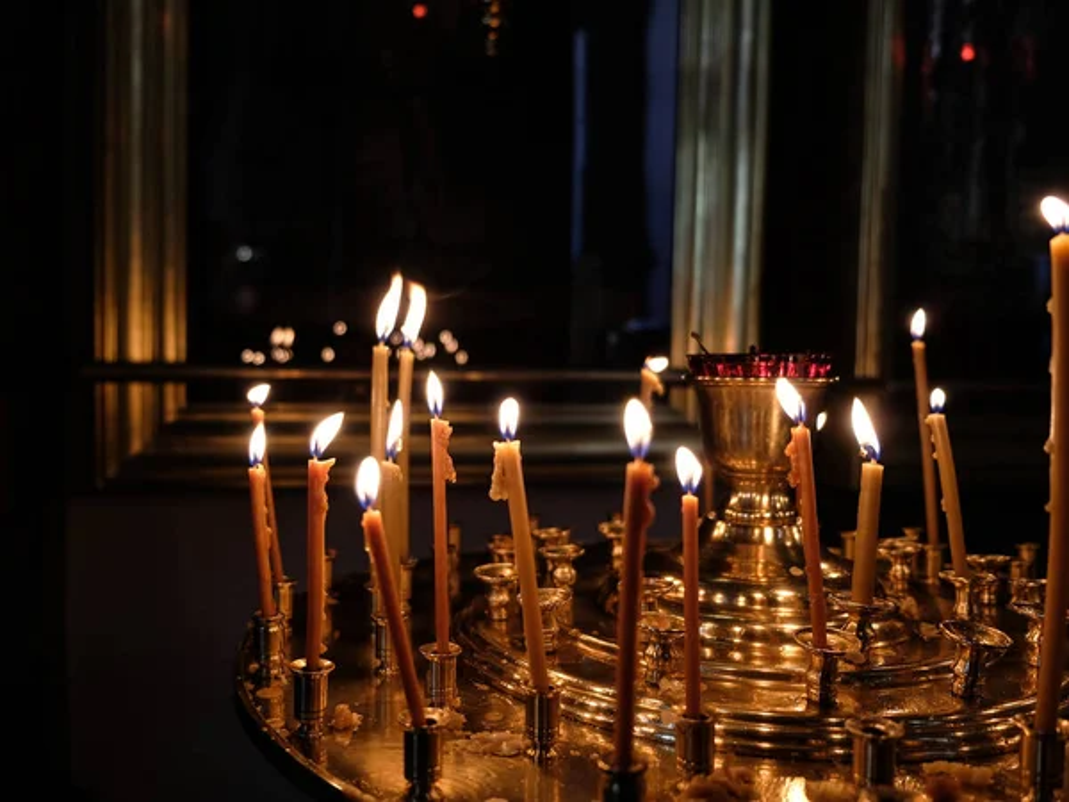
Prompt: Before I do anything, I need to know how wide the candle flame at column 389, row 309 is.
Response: 0.4 in.

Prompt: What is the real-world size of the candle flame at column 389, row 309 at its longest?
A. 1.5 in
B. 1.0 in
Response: A.

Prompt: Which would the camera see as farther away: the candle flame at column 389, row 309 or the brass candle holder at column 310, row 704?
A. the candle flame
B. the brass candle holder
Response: A.

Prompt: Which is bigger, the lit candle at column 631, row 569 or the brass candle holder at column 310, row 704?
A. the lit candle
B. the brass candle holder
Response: A.

